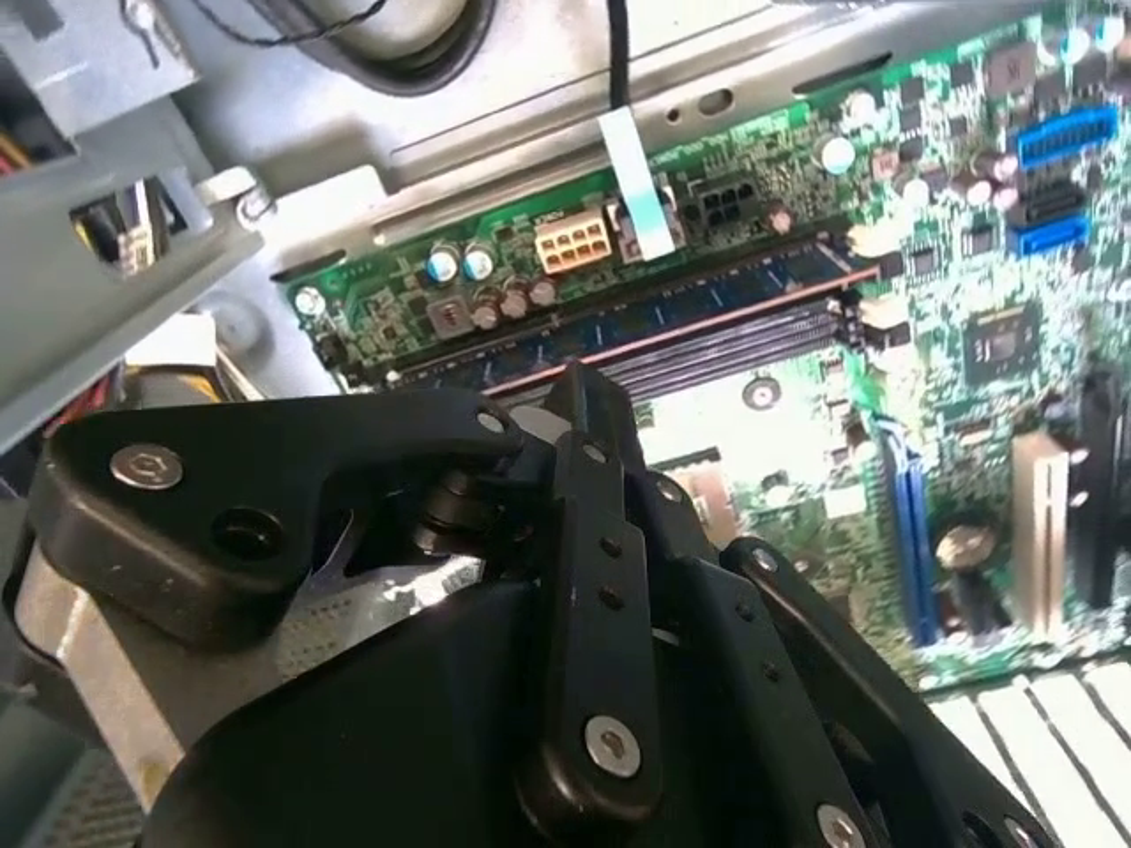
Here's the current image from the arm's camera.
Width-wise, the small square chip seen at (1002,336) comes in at 0.022 meters.
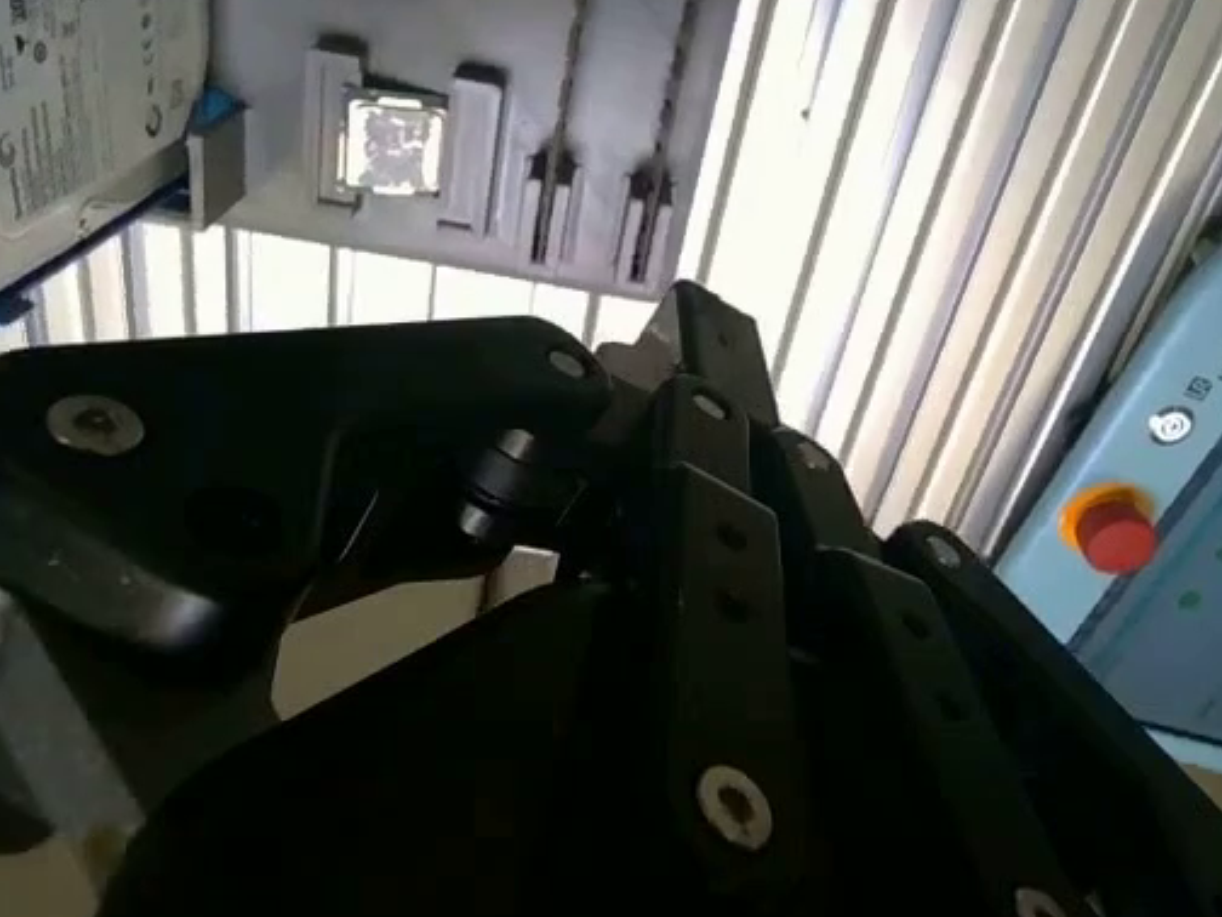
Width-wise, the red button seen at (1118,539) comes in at 0.028 meters.
